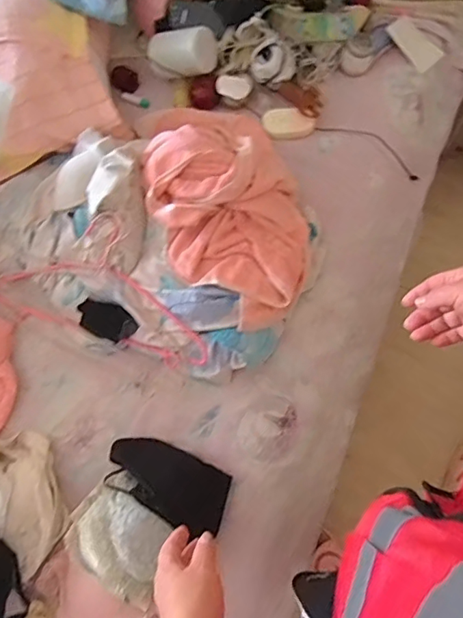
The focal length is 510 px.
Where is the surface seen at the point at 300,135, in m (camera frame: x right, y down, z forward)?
(0.138, -0.349, 1.021)

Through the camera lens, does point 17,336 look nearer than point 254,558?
No

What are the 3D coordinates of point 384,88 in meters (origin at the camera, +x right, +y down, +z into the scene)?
(0.314, -0.453, 1.044)

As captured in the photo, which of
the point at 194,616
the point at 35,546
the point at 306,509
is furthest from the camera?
the point at 306,509

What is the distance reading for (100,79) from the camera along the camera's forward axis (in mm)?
955

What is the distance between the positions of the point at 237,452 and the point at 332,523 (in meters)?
0.463

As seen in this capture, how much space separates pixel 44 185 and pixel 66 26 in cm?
30.1

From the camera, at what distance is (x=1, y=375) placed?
0.874 meters

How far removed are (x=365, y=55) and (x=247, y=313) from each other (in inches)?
23.86

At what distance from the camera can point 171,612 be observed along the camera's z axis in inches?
17.81

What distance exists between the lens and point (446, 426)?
126.7 centimetres

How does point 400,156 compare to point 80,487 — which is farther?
point 400,156

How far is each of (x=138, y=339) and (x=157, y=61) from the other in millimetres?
585

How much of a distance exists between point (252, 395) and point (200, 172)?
38.4 cm

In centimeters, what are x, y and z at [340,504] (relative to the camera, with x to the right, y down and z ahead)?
(24.9, 44.8, 119.9)

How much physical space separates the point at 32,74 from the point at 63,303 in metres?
0.415

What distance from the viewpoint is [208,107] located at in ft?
3.357

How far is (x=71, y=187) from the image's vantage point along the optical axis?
3.000 feet

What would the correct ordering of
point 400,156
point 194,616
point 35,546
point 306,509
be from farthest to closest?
1. point 400,156
2. point 306,509
3. point 35,546
4. point 194,616

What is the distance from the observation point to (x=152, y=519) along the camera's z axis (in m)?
0.723

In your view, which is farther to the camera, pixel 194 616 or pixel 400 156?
pixel 400 156

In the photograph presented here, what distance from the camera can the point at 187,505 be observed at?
2.583 feet

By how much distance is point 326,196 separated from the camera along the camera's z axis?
97.8 centimetres
